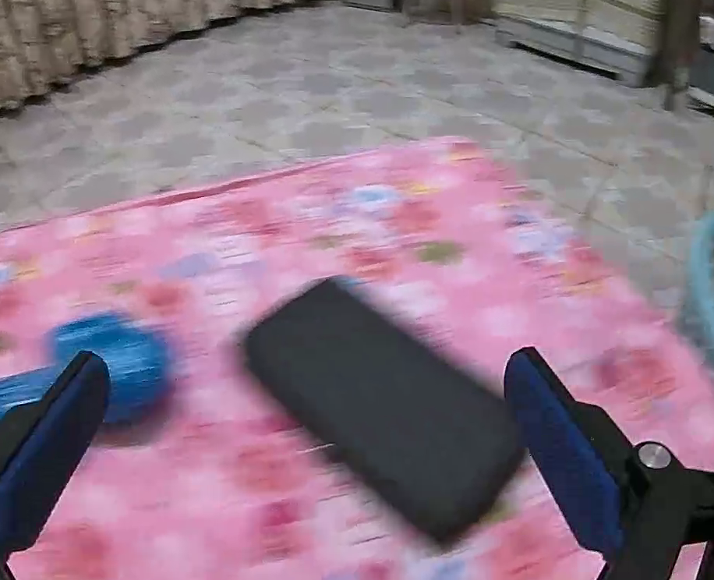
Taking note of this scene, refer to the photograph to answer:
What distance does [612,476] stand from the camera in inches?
2.63

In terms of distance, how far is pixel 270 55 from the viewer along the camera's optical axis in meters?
1.901

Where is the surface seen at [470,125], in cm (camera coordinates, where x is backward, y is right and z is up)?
(-141.4, 36.3, 49.9)

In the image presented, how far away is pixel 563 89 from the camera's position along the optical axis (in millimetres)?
1642

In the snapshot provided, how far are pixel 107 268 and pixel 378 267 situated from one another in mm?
186

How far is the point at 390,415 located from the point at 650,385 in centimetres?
15.3

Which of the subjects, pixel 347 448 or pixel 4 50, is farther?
pixel 4 50

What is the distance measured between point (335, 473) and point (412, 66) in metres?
1.862

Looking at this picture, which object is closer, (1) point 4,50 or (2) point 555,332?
(2) point 555,332

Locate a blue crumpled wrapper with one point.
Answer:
[110, 364]

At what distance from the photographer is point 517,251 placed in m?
0.312

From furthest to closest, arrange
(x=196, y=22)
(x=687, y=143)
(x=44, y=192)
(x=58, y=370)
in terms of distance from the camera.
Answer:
(x=196, y=22), (x=687, y=143), (x=44, y=192), (x=58, y=370)

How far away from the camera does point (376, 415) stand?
0.221 metres

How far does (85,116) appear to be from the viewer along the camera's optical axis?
1568 millimetres

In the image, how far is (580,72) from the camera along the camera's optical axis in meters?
1.774

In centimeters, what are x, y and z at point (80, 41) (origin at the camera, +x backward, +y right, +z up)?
(-174.2, -127.0, 112.2)

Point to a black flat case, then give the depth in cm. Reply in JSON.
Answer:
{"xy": [383, 419], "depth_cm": 22.0}

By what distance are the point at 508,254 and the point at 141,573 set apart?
281mm

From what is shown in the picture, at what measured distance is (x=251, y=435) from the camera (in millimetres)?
227

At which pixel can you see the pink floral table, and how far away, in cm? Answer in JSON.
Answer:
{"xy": [227, 543], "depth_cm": 18.8}
